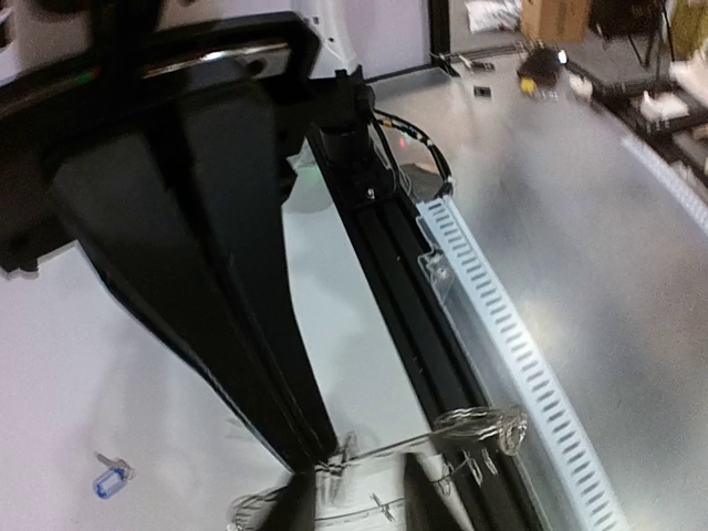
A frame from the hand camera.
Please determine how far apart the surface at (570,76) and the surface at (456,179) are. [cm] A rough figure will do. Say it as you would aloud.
forty centimetres

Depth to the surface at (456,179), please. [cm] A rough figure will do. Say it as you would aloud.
forty-seven centimetres

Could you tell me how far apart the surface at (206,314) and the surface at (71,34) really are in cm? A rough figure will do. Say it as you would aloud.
six centimetres

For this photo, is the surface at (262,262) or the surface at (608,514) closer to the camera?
the surface at (262,262)

